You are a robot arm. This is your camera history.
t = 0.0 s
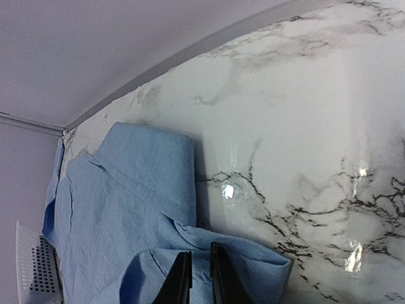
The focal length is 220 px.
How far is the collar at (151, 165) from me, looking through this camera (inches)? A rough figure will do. Looking through the camera, the collar at (151, 165) is about 5 inches away.
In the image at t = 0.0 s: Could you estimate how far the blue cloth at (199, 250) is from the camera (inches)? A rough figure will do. The depth of the blue cloth at (199, 250) is 4 inches.
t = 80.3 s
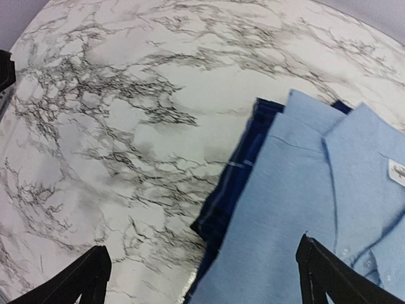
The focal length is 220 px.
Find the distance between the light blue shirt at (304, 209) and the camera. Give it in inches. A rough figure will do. The light blue shirt at (304, 209) appears at a camera distance of 5 inches.
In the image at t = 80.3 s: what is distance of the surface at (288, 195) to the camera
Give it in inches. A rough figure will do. The estimated depth of the surface at (288, 195) from the camera is 6 inches.
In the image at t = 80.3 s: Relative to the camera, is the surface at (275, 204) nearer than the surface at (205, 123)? yes
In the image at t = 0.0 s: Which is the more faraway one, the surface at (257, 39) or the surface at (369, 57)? As for the surface at (257, 39) and the surface at (369, 57), the farther away is the surface at (257, 39).
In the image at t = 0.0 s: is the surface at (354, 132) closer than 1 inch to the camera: no
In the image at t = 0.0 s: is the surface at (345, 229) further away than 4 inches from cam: no
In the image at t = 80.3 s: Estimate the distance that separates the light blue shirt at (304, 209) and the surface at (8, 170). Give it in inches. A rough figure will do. The surface at (8, 170) lies at a distance from the light blue shirt at (304, 209) of about 17 inches.
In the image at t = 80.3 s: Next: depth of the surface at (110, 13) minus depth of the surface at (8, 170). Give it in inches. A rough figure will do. How much farther the surface at (110, 13) is than the surface at (8, 170) from the camera: 3 inches.
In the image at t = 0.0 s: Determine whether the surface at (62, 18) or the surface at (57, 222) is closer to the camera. Looking at the surface at (62, 18) and the surface at (57, 222), what sits nearer the lens is the surface at (62, 18).
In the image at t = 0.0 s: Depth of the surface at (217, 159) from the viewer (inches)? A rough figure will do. The camera depth at the surface at (217, 159) is 4 inches.
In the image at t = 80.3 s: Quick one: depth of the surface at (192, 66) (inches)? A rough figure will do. The distance between the camera and the surface at (192, 66) comes out to 11 inches.
